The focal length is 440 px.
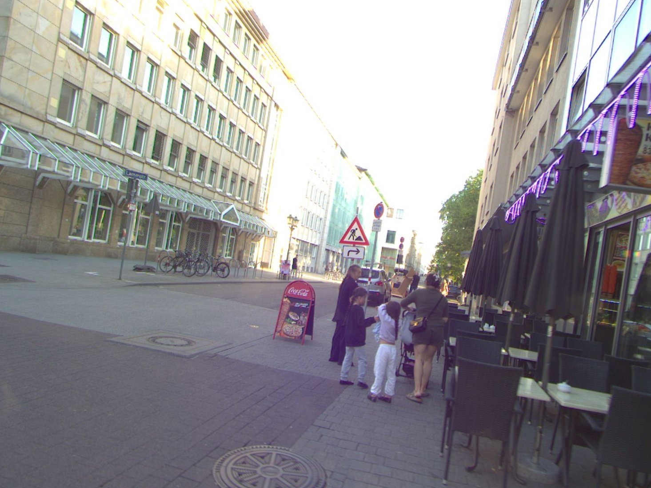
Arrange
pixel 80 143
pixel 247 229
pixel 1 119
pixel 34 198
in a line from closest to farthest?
1. pixel 1 119
2. pixel 34 198
3. pixel 80 143
4. pixel 247 229

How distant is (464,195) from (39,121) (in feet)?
166

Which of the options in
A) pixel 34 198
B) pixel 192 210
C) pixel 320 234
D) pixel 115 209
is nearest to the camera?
pixel 34 198

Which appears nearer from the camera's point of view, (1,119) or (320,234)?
(1,119)

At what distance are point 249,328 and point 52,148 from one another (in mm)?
12833

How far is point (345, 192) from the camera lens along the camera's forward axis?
215 ft

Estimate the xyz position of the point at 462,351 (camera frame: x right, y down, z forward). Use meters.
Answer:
(1.61, 1.21, 5.08)

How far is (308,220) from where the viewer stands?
5068 cm

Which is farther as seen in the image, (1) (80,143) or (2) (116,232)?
(2) (116,232)

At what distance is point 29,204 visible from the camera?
16.9 metres

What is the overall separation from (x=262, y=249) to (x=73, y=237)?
927 inches

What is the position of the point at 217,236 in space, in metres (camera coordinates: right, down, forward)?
(-7.57, -0.45, 31.05)

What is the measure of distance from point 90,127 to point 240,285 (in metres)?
11.0

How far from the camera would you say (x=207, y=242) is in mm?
30105

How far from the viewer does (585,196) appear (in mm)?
3580

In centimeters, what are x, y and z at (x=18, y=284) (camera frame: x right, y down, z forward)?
(-719, 94, 1044)

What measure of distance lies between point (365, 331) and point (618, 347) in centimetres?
494

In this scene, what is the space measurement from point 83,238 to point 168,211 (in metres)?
6.17

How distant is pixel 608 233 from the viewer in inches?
283

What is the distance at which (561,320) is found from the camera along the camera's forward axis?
3484 millimetres

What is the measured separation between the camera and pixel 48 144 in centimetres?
1704

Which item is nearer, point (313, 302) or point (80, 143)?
point (313, 302)

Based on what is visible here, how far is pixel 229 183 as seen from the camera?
31.5 metres
